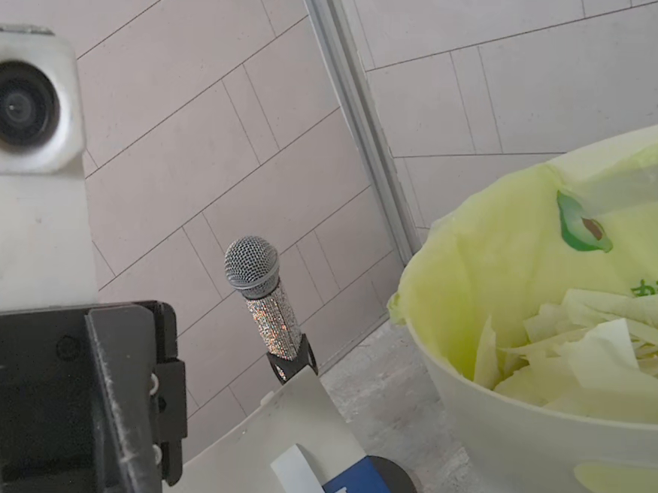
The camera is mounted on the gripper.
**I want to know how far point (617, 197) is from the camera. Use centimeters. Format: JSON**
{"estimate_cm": 47.2}

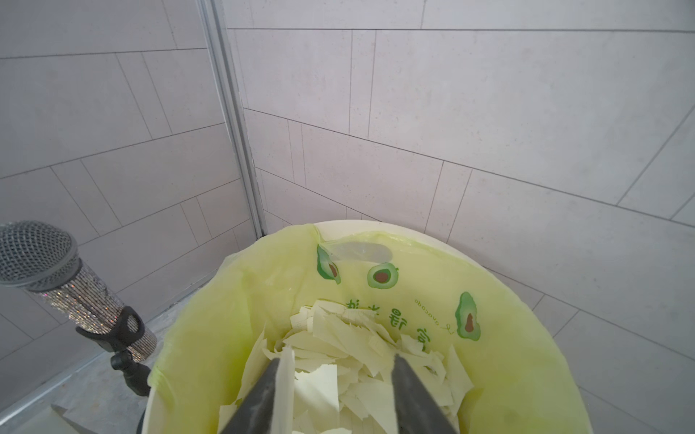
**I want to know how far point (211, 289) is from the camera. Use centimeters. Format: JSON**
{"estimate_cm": 19.2}

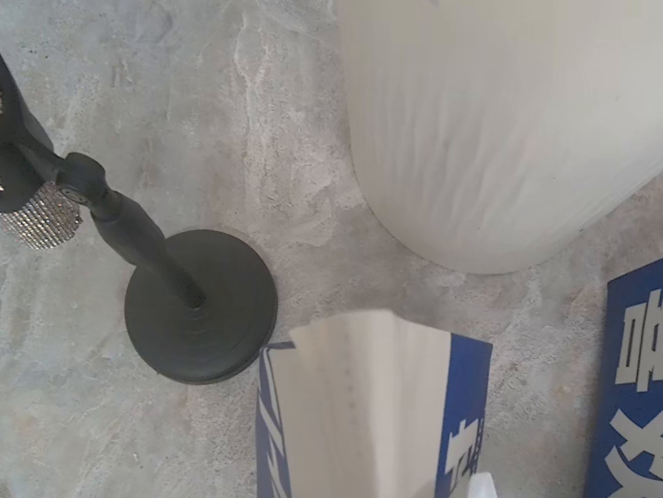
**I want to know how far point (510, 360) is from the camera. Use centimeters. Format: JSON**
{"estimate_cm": 35.3}

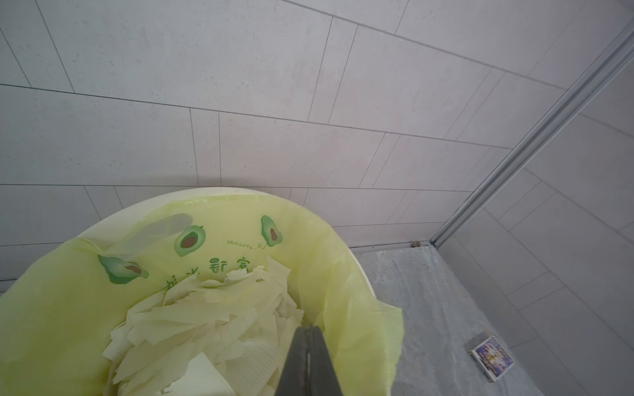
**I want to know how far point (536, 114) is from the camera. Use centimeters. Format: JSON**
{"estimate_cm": 46.4}

